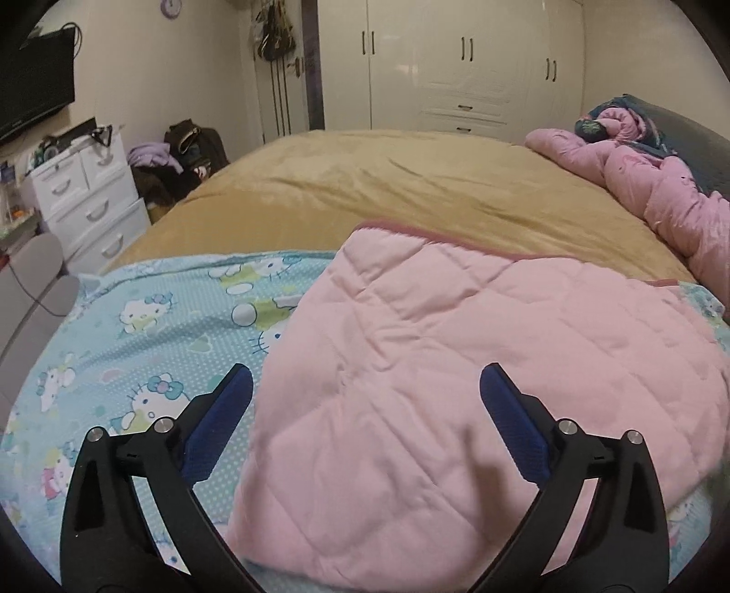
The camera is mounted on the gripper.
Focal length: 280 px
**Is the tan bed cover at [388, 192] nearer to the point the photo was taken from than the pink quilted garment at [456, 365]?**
No.

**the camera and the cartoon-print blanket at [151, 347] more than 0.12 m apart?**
Yes.

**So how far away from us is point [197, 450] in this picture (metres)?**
0.060 m.

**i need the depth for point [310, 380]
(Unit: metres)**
0.145 m.

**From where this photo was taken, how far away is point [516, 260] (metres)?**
0.237 m.

